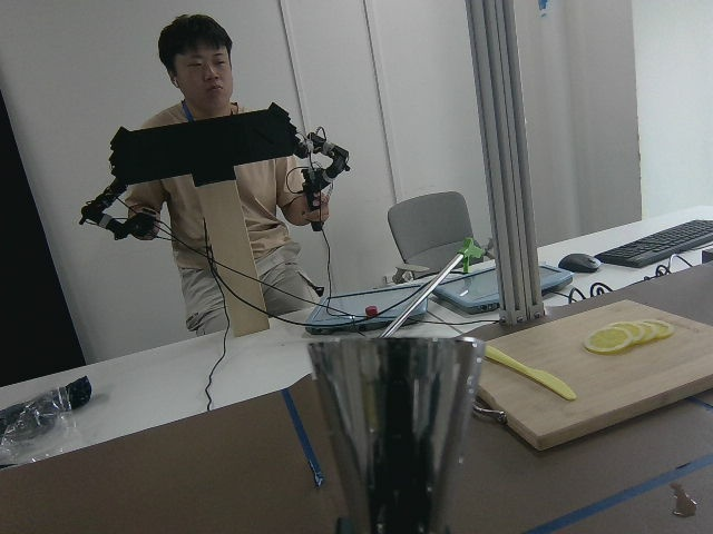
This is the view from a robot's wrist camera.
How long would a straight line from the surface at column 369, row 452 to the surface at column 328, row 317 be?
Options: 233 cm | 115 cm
115 cm
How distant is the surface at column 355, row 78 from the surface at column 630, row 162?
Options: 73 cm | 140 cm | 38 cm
140 cm
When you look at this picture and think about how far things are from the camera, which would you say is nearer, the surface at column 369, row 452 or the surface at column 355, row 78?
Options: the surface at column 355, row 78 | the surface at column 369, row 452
the surface at column 369, row 452
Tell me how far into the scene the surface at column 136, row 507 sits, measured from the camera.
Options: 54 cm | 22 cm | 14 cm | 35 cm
54 cm
